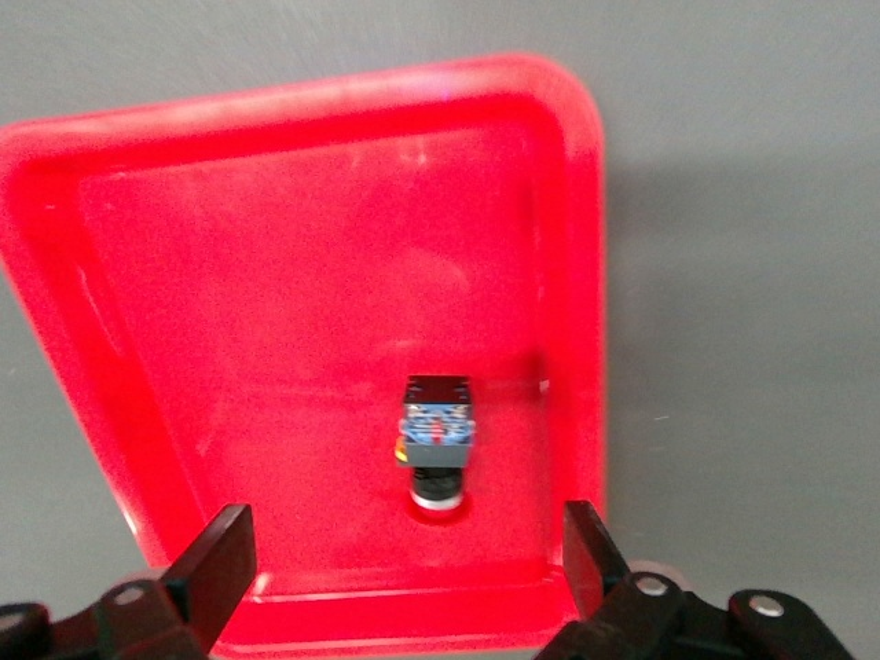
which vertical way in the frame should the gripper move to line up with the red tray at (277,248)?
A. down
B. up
B
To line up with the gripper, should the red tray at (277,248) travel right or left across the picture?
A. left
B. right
B
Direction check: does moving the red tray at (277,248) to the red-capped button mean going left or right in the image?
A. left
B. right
B
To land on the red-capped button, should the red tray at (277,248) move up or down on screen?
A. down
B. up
A
